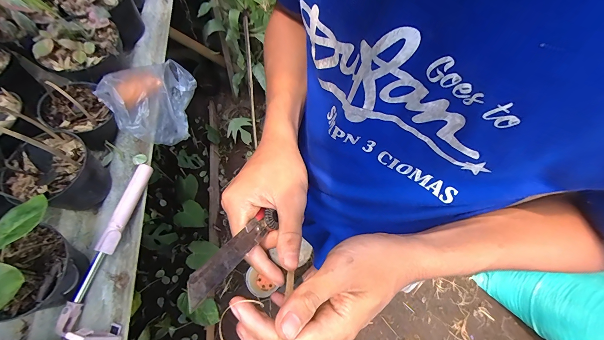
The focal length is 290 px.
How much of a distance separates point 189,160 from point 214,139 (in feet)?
0.557

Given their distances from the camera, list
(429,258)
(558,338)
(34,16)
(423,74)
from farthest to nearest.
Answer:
(558,338)
(34,16)
(429,258)
(423,74)

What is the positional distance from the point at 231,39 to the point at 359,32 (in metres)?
1.115

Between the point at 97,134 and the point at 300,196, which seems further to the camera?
the point at 97,134

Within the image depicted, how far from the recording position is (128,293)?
1.587ft

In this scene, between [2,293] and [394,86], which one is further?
[2,293]

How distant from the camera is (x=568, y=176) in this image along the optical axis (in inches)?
8.08

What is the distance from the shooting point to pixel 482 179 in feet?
0.783

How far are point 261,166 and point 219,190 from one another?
4.040 feet

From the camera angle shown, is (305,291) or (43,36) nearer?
(305,291)

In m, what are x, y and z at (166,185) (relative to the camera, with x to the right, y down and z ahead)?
(-0.662, 0.077, 1.394)

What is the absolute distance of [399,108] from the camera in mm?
229

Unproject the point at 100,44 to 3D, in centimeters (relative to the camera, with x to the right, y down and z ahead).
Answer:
(-40.4, -25.2, 56.4)

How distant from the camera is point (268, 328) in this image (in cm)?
18.5

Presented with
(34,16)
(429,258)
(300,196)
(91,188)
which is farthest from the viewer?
(34,16)

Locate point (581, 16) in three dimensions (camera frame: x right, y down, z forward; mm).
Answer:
(130, -72, 135)

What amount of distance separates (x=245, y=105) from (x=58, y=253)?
120.3cm

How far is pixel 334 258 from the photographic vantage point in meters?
0.208

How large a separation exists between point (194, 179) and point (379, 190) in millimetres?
1206

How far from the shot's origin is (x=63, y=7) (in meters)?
0.617

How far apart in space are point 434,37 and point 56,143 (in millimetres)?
586

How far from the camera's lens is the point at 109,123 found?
541 mm

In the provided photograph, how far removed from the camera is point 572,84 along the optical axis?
5.87 inches
